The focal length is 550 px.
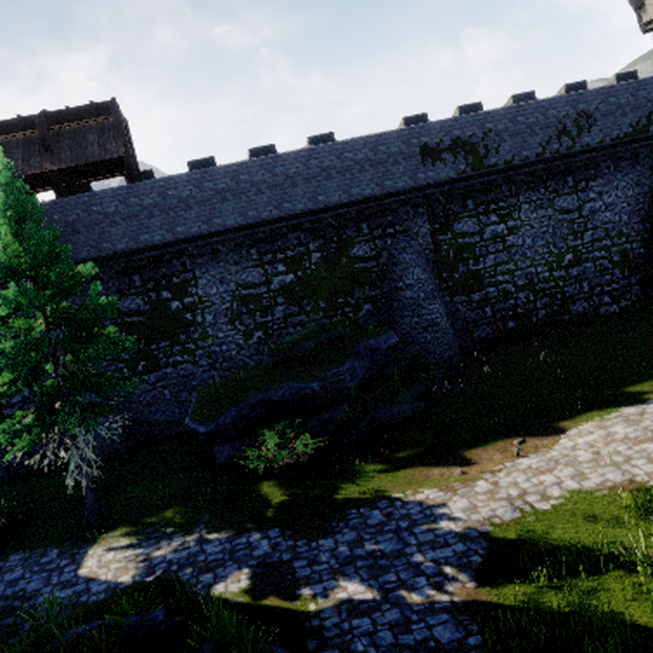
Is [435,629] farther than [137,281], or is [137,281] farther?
[137,281]

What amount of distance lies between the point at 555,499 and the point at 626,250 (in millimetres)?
18525

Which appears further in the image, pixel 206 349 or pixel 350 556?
pixel 206 349

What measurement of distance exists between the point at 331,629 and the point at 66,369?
10.0 metres

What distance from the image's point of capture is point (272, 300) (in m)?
23.9

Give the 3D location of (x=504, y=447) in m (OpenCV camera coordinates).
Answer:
(4.95, 3.37, 16.20)

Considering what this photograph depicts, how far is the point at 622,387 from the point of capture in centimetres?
1862

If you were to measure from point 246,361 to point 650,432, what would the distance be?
14826mm

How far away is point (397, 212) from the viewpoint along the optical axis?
80.1ft

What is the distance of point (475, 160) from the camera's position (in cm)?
2451

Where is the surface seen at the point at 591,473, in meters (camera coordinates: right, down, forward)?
(6.18, 3.43, 13.75)

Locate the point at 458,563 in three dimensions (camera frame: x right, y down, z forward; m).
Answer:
(2.57, 4.69, 11.47)

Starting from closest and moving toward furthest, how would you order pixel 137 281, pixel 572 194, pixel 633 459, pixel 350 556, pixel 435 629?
pixel 435 629 → pixel 350 556 → pixel 633 459 → pixel 137 281 → pixel 572 194

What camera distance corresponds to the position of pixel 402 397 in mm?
19441

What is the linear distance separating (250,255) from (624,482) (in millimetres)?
15649

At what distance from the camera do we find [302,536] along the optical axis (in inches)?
521

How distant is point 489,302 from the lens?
1032 inches

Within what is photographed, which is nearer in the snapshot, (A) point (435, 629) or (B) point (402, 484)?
(A) point (435, 629)

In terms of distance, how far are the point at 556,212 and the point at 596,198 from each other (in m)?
2.10

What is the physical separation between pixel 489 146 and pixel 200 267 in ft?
44.8

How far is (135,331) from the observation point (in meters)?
22.7

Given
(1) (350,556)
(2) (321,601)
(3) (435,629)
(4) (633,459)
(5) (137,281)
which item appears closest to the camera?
(3) (435,629)

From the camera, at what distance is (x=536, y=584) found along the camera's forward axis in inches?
420
